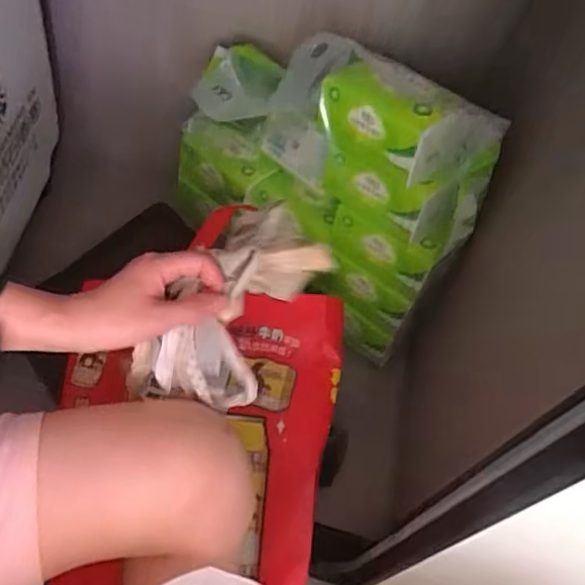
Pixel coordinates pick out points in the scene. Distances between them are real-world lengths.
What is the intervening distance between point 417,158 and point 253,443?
34.7 centimetres

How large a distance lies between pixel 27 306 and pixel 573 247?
784mm

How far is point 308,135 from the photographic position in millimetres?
731

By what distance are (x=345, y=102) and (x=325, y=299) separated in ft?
0.696

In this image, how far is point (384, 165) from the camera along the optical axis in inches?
24.84

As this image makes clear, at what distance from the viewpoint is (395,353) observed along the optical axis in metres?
0.835

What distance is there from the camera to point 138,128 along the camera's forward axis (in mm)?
916

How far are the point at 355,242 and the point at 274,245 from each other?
28.1 centimetres

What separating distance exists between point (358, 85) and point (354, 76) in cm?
1.6

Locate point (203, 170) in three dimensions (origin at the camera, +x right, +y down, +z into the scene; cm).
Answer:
(-13.0, -17.5, 84.3)

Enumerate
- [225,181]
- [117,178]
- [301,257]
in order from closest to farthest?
1. [301,257]
2. [225,181]
3. [117,178]

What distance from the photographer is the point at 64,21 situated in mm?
1036

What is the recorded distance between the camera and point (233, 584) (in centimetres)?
44.5

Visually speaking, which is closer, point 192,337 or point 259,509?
point 192,337

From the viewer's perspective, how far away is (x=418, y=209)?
25.40 inches

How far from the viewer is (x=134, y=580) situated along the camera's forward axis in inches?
17.95

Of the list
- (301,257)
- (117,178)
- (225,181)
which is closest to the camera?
(301,257)

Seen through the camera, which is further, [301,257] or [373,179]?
[373,179]

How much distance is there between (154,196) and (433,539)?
695 millimetres

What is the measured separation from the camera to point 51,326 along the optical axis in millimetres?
399

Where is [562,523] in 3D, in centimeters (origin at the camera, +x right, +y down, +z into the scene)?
(20.8, 18.2, 48.5)

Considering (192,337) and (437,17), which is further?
(437,17)

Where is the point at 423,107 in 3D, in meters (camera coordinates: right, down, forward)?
(0.122, -0.175, 0.585)
